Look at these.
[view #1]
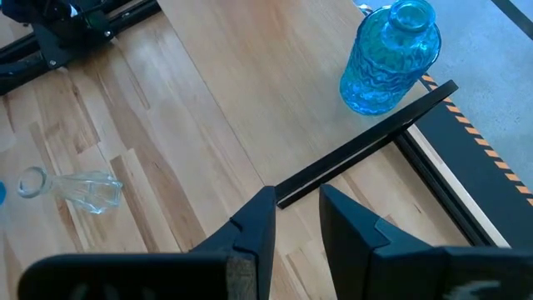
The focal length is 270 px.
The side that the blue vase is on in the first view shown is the right.
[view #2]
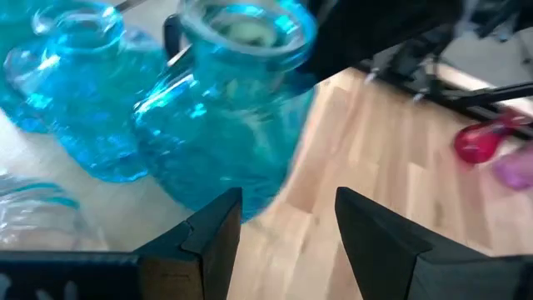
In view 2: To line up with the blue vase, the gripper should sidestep left.
